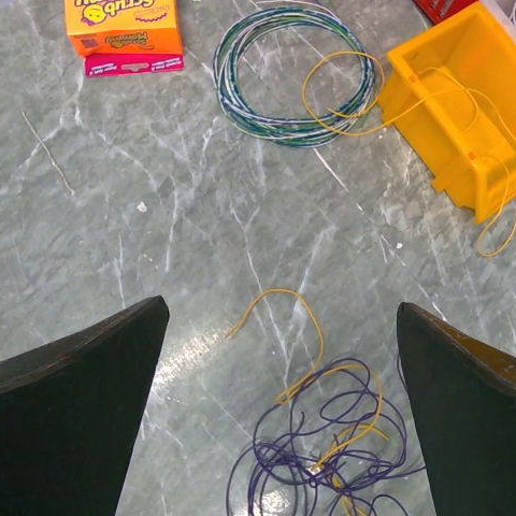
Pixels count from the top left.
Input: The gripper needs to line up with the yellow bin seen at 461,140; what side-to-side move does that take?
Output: right 14.9 cm
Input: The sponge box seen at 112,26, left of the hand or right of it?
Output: left
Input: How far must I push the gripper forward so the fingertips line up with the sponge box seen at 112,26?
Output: approx. 34.9 cm
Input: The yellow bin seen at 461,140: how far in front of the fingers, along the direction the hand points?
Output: approx. 24.0 cm
